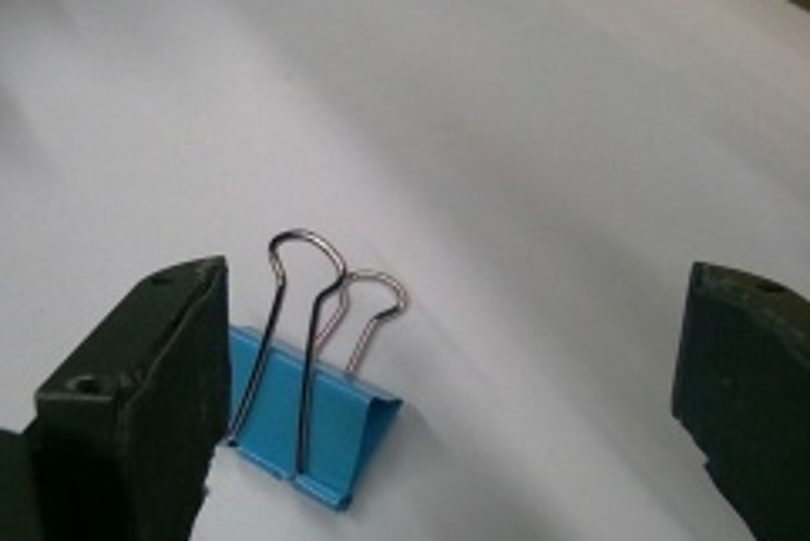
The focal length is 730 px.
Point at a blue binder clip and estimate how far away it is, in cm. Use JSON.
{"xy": [310, 418], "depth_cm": 15.0}
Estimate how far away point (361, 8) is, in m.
0.24
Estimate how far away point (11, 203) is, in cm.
21.7
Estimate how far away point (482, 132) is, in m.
0.20
